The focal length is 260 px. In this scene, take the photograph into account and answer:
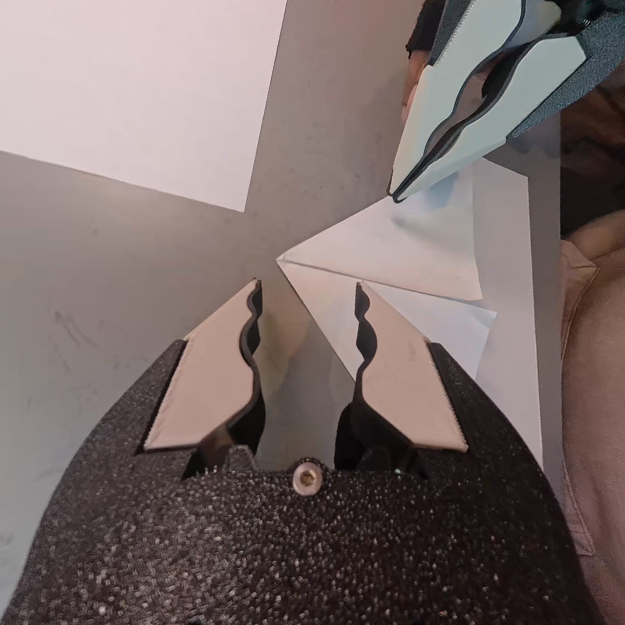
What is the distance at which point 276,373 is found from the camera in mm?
158

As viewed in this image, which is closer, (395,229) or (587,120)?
(395,229)

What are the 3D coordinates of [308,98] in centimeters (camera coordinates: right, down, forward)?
(-0.3, -16.4, 20.1)

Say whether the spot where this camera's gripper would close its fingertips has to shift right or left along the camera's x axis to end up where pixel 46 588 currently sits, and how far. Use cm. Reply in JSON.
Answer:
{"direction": "left", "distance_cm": 4.2}

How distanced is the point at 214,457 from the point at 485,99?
8.51 inches

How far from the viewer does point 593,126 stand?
4.763 feet

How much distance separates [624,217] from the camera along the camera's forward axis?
0.903 feet

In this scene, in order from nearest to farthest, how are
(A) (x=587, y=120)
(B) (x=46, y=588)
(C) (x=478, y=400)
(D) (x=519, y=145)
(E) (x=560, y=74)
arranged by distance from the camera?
(B) (x=46, y=588), (C) (x=478, y=400), (E) (x=560, y=74), (D) (x=519, y=145), (A) (x=587, y=120)

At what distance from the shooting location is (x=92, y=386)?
13.3cm

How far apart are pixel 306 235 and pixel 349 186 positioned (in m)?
0.055

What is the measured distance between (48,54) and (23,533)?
0.845 ft

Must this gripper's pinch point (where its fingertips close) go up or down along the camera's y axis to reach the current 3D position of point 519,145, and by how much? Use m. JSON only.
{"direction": "up", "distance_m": 0.148}

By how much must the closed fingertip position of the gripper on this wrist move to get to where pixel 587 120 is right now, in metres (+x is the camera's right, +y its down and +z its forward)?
(1.523, -1.048, 1.300)

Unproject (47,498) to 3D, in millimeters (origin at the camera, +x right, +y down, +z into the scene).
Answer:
(-122, 85, 121)

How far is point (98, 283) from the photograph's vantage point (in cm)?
14.2

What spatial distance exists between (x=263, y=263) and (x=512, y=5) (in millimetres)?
173

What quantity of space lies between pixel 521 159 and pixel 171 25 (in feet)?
1.021

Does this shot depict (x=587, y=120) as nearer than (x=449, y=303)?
No

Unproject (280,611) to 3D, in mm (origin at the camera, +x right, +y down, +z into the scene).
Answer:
(-5, 43, 37)

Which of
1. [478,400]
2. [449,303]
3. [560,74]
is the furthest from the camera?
[449,303]

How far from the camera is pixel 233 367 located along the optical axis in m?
0.082

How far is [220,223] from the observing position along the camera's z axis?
16.6 cm

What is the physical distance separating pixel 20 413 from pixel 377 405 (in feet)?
0.543

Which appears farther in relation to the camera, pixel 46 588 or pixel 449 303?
pixel 449 303

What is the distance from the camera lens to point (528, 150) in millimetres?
257

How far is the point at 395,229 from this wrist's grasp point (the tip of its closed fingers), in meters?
0.093

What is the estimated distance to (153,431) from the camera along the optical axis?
0.211 feet
